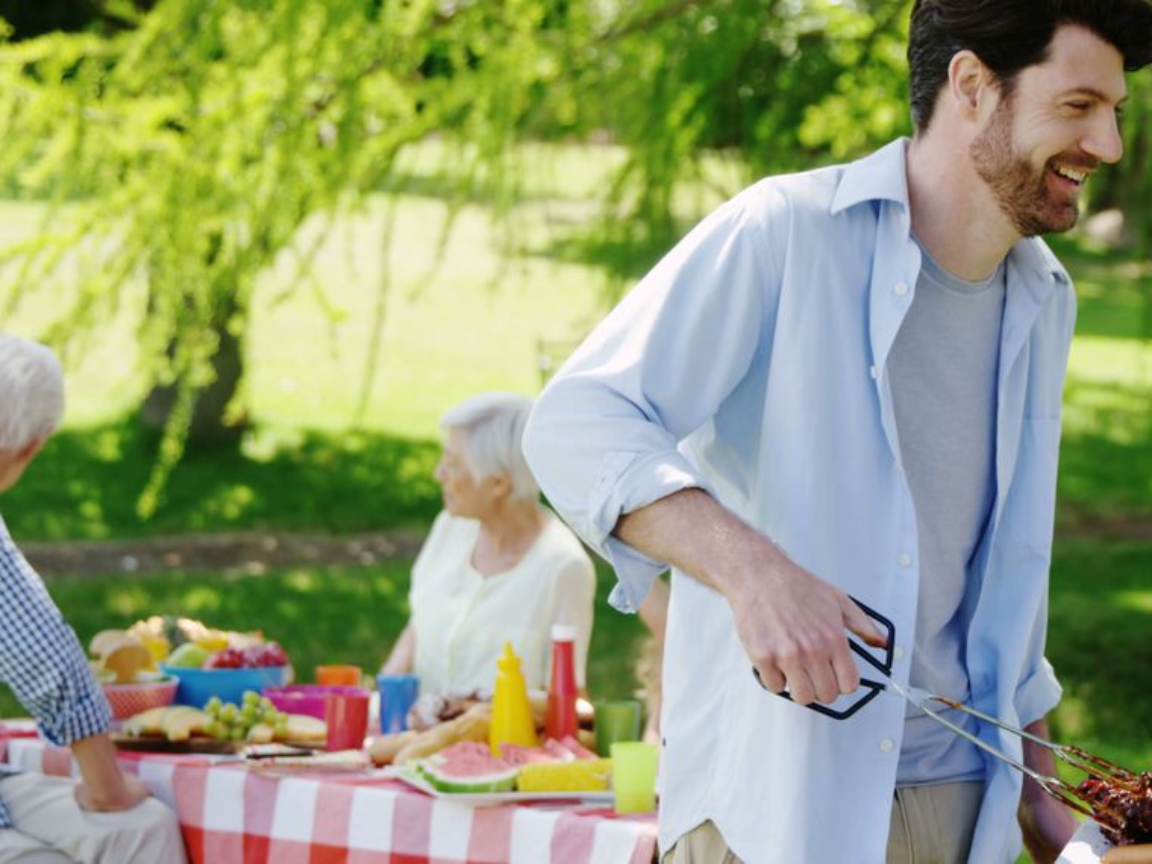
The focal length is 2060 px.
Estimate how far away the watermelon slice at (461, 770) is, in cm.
393.9
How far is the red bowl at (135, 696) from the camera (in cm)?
448.4
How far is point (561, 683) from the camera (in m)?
4.273
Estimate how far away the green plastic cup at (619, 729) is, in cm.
421.1
